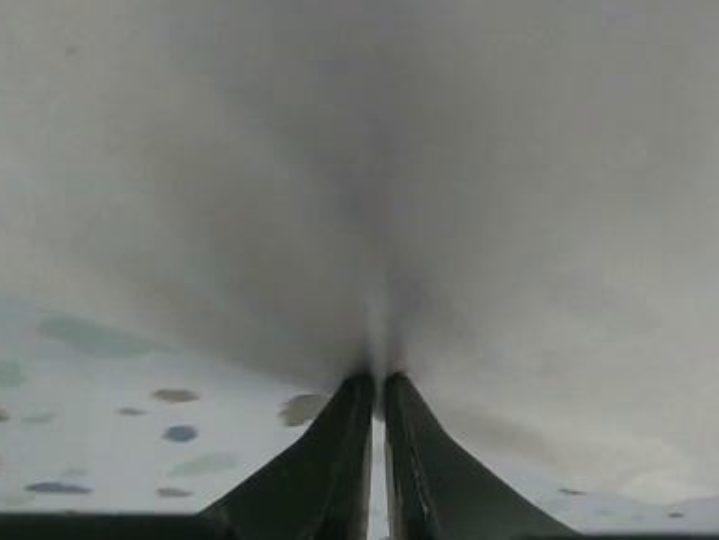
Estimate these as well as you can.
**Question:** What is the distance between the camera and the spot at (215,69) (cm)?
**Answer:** About 8.4 centimeters

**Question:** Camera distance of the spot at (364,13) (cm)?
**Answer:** About 8.0 centimeters

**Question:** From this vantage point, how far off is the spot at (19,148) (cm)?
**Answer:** About 9.2 centimeters

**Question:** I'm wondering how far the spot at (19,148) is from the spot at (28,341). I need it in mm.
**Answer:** About 46 millimeters

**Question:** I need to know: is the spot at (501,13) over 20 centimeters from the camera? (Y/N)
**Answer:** N

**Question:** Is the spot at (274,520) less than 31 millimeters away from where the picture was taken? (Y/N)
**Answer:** N

